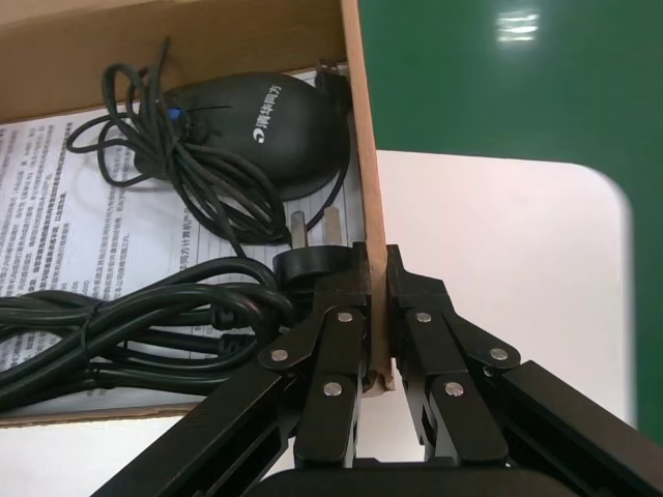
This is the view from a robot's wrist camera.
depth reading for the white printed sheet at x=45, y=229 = 9.7 in.
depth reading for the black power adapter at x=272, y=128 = 8.0 in.
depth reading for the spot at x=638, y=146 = 14.8 in.
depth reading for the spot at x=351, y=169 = 8.6 in.
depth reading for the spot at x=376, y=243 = 5.8 in.
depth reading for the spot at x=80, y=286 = 8.9 in.
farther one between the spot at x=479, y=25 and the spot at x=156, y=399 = The spot at x=479, y=25.
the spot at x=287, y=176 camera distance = 8.1 in.
